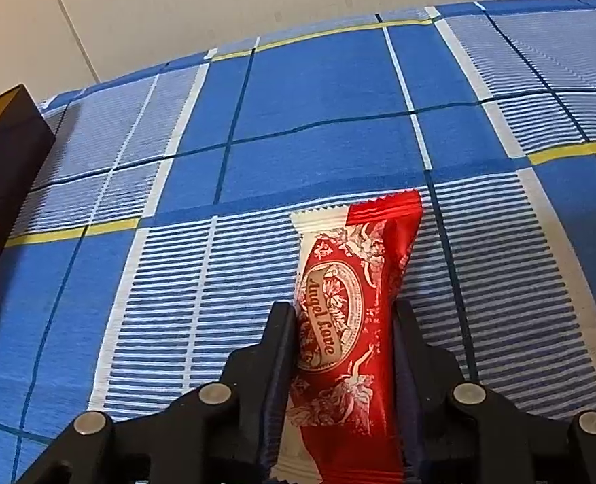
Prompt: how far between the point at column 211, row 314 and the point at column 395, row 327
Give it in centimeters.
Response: About 7.2 cm.

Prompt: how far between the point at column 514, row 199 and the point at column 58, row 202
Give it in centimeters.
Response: About 24.2 cm.

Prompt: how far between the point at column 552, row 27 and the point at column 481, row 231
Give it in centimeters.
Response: About 19.0 cm.

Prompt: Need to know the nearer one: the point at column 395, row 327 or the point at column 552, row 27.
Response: The point at column 395, row 327.

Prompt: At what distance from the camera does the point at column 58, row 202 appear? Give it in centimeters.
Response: About 22.4 cm.

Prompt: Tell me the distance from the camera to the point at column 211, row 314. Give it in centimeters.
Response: About 15.0 cm.

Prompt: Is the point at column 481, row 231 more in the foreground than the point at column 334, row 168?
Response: Yes.

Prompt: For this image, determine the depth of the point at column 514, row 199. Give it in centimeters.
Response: About 14.5 cm.

